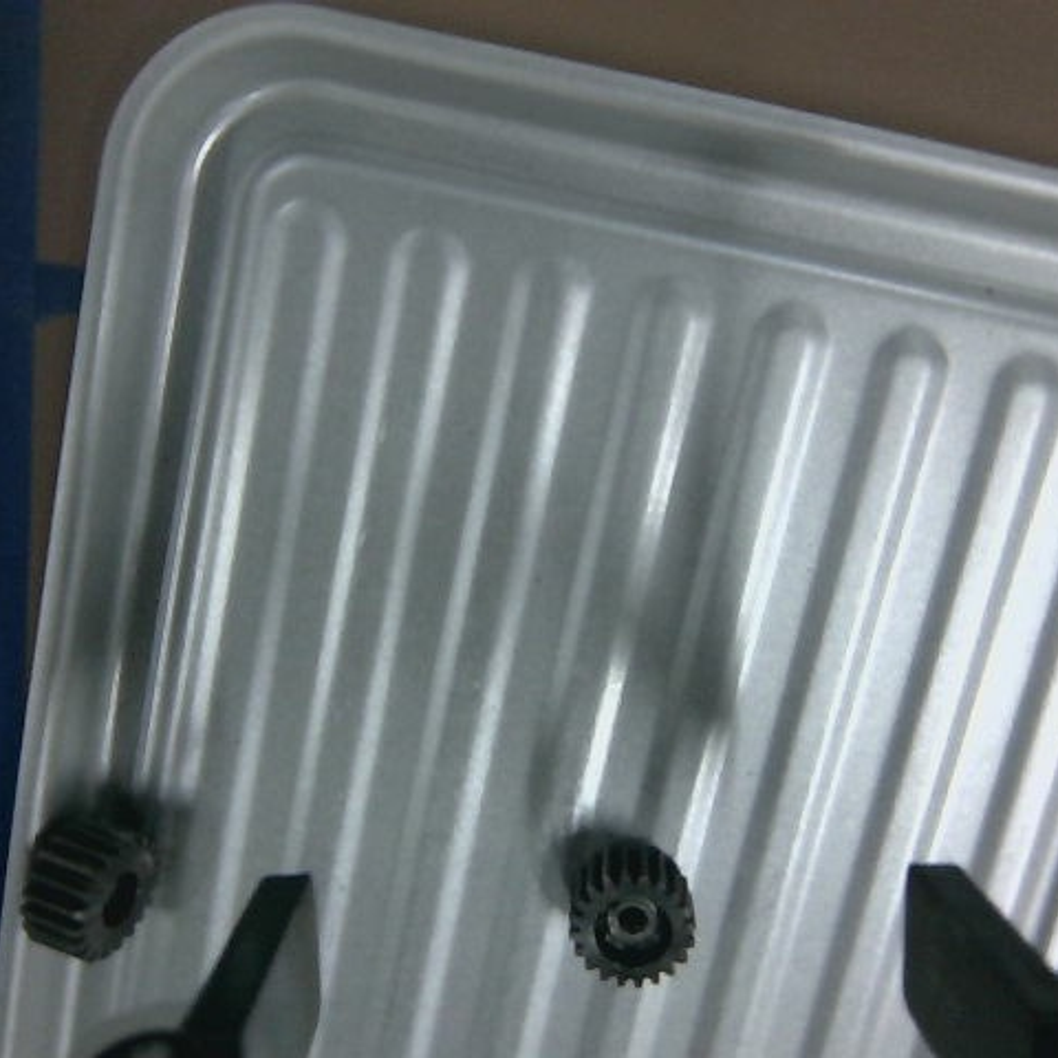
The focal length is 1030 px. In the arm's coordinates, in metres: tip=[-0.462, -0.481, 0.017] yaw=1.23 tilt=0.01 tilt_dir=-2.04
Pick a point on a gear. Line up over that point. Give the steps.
Gear: at (629, 902)
Spot straight below the gripper: (597, 843)
Offset right in the image ≈ 0.005 m
Offset up in the image ≈ -0.008 m
Image right, in the arm's axes = (cos(yaw), sin(yaw)) = (cos(1.23), sin(1.23)) = (0.334, 0.942)
Image up, in the arm's axes = (-sin(yaw), cos(yaw)) = (-0.942, 0.334)
Move = offset right * image right + offset up * image up = 0.005 * (0.334, 0.942) + (-0.008) * (-0.942, 0.334) = (0.009, 0.002) m
Goal = tip + move = (-0.462, -0.481) + (0.009, 0.002) = (-0.453, -0.479) m
Distance to move = sqrt(0.009^2 + 0.002^2) = 0.009 m
Lined up to begin with (within 0.02 m)? 0.009 < 0.02, so yes
